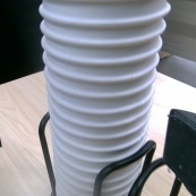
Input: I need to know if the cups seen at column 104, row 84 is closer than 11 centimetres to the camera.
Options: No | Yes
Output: No
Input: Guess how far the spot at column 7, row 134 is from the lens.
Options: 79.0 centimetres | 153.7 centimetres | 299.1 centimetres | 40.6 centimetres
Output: 40.6 centimetres
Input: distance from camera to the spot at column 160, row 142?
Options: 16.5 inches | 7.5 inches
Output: 16.5 inches
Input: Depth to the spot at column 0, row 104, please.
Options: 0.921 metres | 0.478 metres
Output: 0.478 metres
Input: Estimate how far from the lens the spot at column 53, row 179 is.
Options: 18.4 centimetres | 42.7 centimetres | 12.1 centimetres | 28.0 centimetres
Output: 28.0 centimetres
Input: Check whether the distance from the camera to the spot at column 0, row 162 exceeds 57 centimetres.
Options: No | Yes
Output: No
